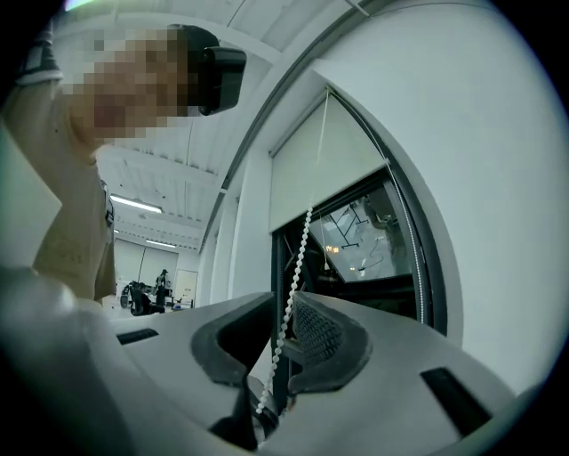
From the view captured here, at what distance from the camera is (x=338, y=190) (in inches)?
20.82

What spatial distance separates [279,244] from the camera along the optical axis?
2.937 ft

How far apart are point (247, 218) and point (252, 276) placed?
1.207ft

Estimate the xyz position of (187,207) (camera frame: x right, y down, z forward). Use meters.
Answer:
(-2.106, -0.409, 2.649)

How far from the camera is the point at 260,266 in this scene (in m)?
0.796

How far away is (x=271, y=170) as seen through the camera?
1164mm

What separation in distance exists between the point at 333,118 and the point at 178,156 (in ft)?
6.416

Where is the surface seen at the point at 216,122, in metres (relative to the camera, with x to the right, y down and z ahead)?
(-0.693, -1.117, 1.152)

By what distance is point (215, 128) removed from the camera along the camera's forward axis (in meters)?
1.218

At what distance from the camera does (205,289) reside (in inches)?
102.40

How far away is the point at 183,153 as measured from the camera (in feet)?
4.759

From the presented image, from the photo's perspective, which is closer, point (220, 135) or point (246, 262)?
point (246, 262)

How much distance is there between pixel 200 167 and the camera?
1.725 metres

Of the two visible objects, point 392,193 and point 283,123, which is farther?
point 283,123

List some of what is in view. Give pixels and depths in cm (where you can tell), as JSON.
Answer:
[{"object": "window", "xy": [370, 232]}, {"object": "blind", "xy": [324, 150], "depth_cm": 64.6}]

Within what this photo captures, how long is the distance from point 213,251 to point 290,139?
2936 mm

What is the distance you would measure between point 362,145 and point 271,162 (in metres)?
0.903

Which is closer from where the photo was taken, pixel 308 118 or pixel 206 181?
pixel 308 118
